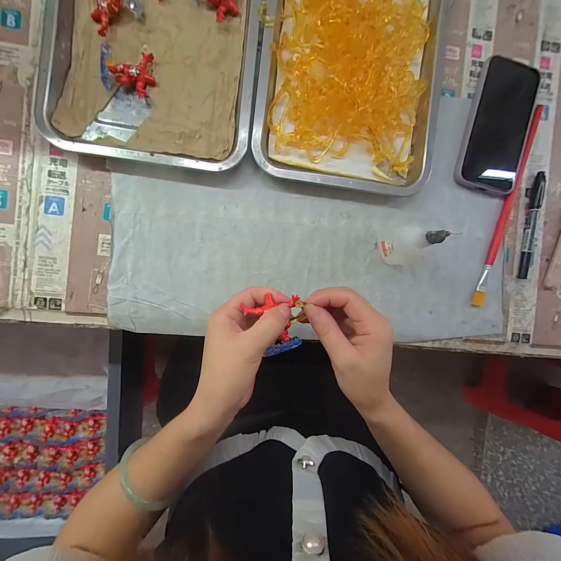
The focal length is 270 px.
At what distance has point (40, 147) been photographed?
289 mm

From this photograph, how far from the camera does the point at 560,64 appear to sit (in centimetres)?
36.0

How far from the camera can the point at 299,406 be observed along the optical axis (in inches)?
13.61

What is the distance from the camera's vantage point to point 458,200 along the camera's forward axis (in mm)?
346

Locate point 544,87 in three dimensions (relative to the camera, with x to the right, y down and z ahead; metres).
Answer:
(0.354, -0.258, 0.360)

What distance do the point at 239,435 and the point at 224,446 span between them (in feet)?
0.066

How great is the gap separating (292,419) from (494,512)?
22.3 cm

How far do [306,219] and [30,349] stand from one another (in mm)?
554

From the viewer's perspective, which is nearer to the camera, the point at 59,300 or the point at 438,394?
the point at 59,300

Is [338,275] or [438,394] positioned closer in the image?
[338,275]

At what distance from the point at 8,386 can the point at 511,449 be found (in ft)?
6.150

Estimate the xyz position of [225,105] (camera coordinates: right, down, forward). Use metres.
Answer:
(-0.063, -0.201, 0.309)

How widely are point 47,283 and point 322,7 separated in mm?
415

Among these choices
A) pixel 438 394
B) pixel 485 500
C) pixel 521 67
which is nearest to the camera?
pixel 485 500

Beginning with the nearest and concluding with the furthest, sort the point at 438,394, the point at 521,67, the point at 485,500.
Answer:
the point at 485,500 < the point at 521,67 < the point at 438,394

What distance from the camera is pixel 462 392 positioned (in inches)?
47.40

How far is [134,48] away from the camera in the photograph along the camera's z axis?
0.300 m

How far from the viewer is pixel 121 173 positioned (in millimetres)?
300

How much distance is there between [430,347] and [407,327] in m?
0.045

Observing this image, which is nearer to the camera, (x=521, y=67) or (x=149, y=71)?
(x=149, y=71)

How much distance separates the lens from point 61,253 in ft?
0.959

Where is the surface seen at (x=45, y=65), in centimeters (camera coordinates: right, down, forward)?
(-23.9, -21.8, 27.3)

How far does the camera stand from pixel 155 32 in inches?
11.92
